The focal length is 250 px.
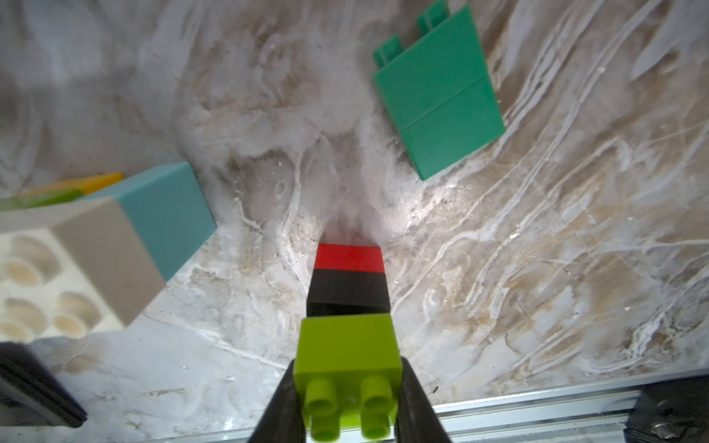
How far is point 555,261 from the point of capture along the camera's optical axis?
129 mm

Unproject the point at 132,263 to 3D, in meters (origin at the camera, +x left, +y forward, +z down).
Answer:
(0.069, 0.079, 0.010)

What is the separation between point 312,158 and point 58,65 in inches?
3.85

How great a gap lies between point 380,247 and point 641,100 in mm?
115

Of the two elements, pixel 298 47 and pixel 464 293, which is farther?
pixel 464 293

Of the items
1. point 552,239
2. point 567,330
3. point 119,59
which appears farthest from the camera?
point 567,330

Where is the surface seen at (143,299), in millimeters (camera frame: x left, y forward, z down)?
(68, 81, 21)

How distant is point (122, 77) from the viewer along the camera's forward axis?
0.309ft

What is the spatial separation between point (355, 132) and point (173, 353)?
0.176 meters

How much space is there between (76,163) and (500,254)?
7.93 inches

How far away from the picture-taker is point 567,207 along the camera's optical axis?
0.380 feet

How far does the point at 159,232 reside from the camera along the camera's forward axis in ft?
0.293

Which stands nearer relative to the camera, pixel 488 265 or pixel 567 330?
pixel 488 265

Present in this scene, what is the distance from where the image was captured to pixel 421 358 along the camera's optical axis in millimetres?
165

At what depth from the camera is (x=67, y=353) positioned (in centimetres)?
16.6

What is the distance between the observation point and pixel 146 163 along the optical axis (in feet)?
0.357

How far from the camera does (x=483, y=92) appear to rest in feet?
0.266
